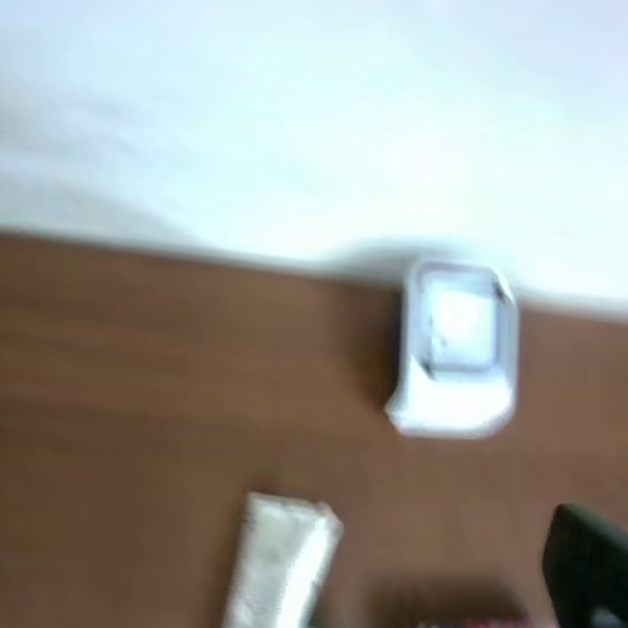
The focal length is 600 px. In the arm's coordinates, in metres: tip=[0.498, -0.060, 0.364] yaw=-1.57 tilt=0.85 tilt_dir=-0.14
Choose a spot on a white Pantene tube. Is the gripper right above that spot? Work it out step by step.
White Pantene tube: pixel (290, 537)
Spot straight below the gripper: (180, 563)
Error right in the image: about 0.077 m
Error up in the image: about 0.018 m
Image right, in the arm's axes = (cos(yaw), sin(yaw)) = (cos(-1.57), sin(-1.57)) = (0.001, -1.000)
Image up, in the arm's axes = (-sin(yaw), cos(yaw)) = (1.000, 0.001)
Move = error right * image right + error up * image up = 0.077 * (0.001, -1.000) + 0.018 * (1.000, 0.001) = (0.018, -0.077) m
Goal = tip + move = (0.498, -0.060) + (0.018, -0.077) = (0.516, -0.137) m
Distance to move = sqrt(0.018^2 + (-0.077)^2) = 0.079 m
Lined up (within 0.02 m)? 0.079 >= 0.02, so no
